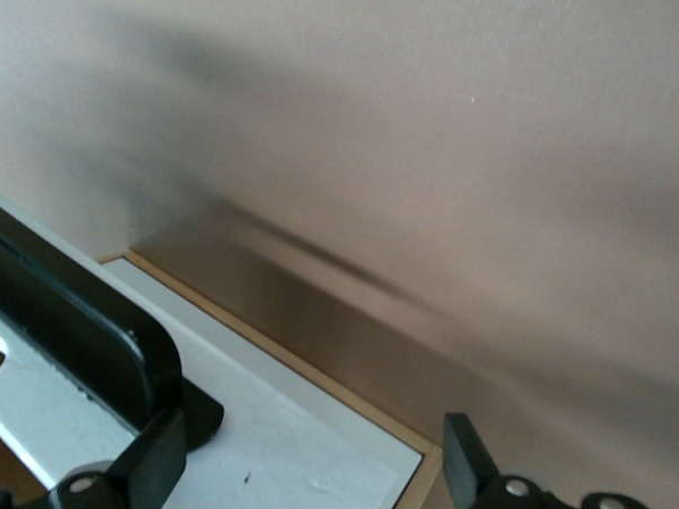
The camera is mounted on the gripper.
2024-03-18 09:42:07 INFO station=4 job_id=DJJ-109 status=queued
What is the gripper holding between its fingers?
Nothing that can be seen.
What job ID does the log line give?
The job ID is DJJ-109.
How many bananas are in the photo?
None.
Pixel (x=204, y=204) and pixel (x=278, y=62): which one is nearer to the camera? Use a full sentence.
Of pixel (x=204, y=204) and pixel (x=278, y=62), the camera is closer to pixel (x=278, y=62).
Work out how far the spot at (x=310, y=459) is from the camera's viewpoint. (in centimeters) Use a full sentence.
The spot at (x=310, y=459) sits 16.2 centimeters from the camera.
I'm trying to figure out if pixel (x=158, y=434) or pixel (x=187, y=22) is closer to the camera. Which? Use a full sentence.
Of pixel (x=158, y=434) and pixel (x=187, y=22), the one in front from the camera's view is pixel (x=158, y=434).
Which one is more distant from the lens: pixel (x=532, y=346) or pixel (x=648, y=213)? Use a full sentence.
Of pixel (x=532, y=346) and pixel (x=648, y=213), the one with the larger depth is pixel (x=532, y=346).
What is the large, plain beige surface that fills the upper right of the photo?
It looks like a plain wall with soft shadows on it.
